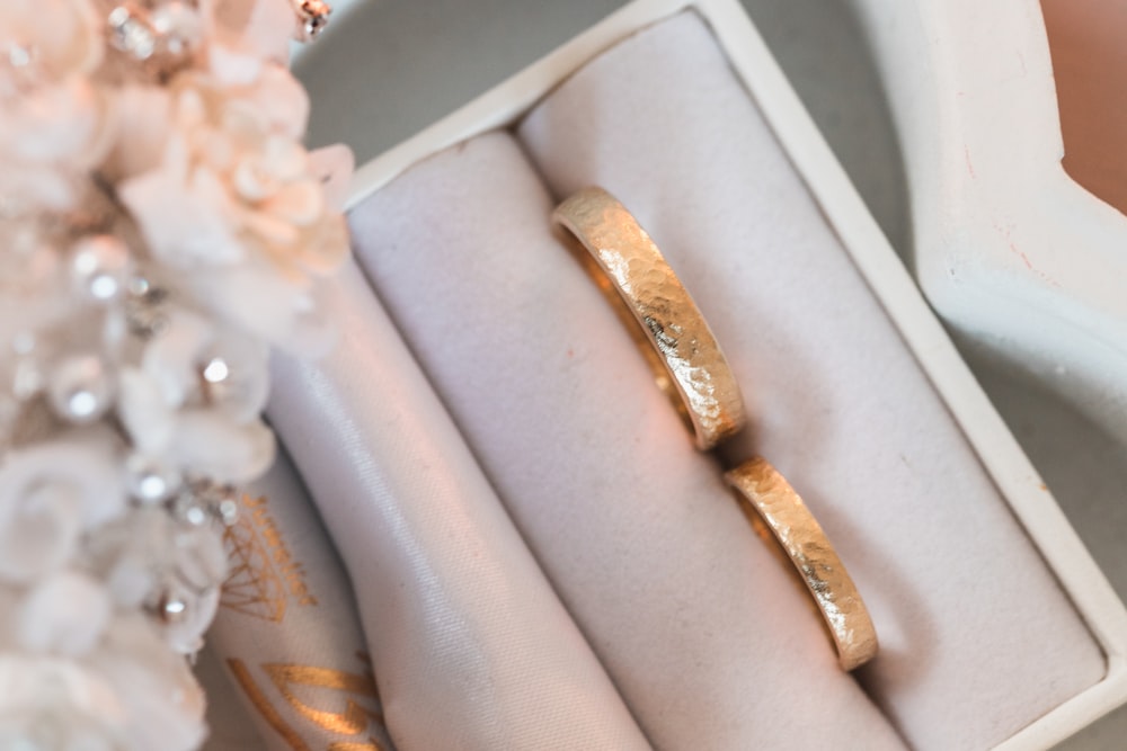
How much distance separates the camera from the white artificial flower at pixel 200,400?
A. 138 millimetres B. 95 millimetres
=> B.
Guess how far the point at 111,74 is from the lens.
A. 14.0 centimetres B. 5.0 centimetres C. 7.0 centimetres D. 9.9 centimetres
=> D.
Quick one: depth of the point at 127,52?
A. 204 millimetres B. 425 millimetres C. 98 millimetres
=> C.
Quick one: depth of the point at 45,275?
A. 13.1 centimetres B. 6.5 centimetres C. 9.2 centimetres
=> C.
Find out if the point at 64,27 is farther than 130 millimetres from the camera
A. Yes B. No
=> B.
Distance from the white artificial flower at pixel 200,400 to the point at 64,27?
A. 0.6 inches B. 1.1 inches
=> B.
